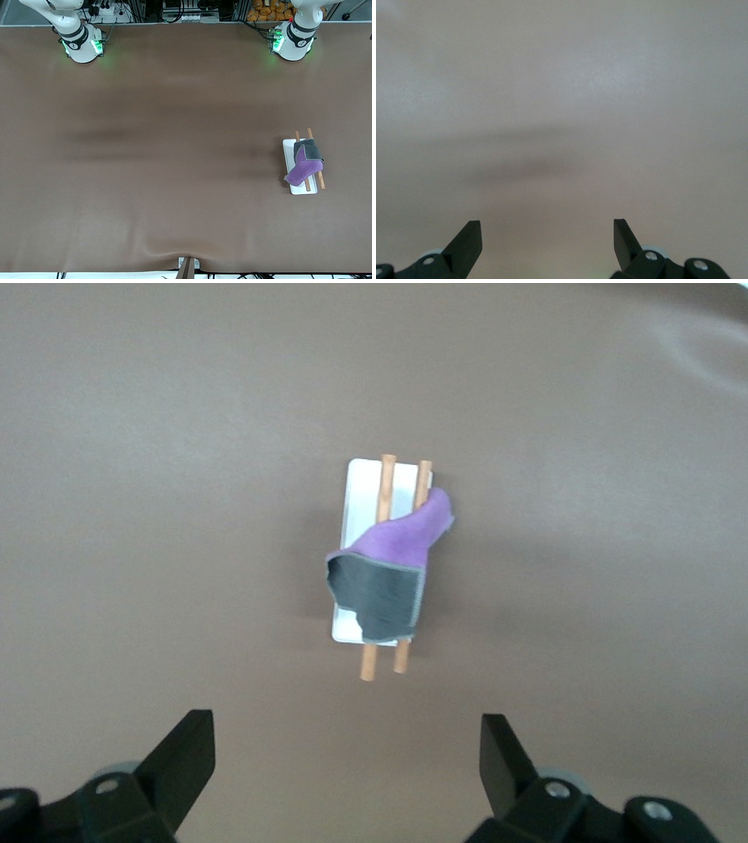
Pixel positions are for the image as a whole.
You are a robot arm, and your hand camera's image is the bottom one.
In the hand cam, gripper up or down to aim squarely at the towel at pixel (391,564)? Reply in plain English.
I'd say up.
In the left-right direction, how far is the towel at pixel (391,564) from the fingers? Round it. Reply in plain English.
Best guess: 2 cm right.
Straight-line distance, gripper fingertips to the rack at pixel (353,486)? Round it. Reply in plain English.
About 45 cm from the rack at pixel (353,486).
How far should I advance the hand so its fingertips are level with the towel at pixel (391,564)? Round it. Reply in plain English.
About 30 cm, forward only.
